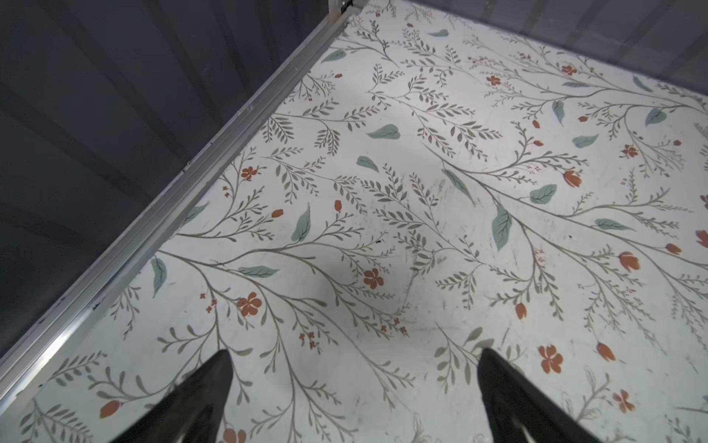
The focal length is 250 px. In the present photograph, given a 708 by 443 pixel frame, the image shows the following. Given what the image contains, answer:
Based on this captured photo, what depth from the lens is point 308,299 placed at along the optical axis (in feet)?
0.593

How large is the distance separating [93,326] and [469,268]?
27.1 centimetres

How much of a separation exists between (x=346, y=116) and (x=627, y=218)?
0.863ft

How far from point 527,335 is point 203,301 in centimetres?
23.0

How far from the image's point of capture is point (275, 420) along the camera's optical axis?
15.2 cm

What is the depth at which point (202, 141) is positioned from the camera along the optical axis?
0.288 m

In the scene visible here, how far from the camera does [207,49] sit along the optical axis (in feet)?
0.815

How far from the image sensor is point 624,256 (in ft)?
0.650

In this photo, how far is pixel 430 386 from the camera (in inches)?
6.32

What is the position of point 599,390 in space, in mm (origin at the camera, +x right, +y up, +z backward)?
(159, -103, -161)

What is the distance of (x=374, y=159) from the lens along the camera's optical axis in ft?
0.760

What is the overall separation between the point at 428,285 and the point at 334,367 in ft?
0.279

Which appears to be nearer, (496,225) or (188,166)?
(496,225)

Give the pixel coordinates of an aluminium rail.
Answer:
(192,172)

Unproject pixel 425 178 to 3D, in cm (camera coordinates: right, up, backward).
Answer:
(6.4, 3.6, -22.4)

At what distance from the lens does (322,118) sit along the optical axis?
0.250 meters

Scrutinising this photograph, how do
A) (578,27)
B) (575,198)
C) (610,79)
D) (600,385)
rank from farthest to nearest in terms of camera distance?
(578,27)
(610,79)
(575,198)
(600,385)

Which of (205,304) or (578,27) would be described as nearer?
(205,304)
